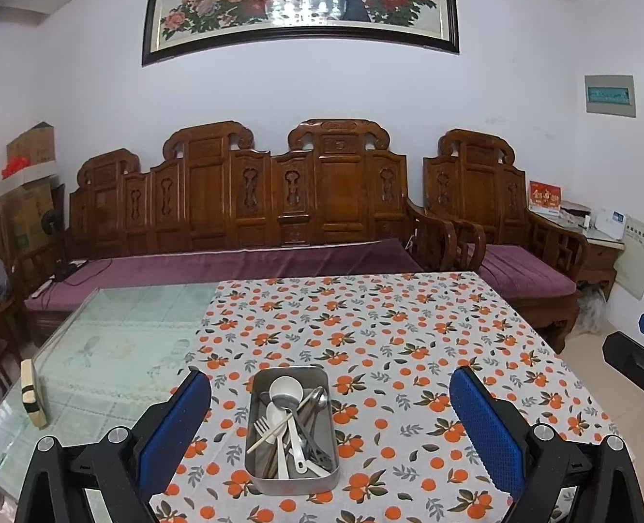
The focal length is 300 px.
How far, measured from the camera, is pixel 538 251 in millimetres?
1386

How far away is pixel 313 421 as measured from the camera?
42.8 cm

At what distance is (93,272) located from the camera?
129.6 cm

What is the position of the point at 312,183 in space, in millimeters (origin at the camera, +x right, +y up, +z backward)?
(-48, 402, -1498)

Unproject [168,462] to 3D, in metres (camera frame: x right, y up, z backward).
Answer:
(-0.049, -0.061, -0.068)

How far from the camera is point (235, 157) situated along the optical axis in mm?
1459

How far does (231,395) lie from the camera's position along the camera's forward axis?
47.8 cm

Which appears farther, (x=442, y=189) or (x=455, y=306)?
(x=442, y=189)

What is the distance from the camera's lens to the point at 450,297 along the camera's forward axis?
786 millimetres

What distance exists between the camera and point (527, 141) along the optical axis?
1445 millimetres

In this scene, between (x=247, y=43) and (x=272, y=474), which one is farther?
(x=247, y=43)

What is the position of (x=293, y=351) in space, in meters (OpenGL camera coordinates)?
(-0.060, -0.187, -0.596)

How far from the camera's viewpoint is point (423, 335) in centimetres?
63.2

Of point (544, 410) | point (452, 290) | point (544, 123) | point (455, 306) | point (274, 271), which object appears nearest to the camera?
point (544, 410)

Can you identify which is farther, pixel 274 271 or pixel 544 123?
pixel 544 123

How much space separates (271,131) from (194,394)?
1.566 meters

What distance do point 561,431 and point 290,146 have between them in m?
1.562

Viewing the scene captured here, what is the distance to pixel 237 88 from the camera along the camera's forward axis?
1363 millimetres

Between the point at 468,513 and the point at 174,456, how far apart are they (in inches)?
15.78

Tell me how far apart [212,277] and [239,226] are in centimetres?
40.1

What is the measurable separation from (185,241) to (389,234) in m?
1.097

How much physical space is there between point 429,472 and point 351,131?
1483 millimetres

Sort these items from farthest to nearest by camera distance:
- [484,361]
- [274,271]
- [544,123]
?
[544,123] → [274,271] → [484,361]
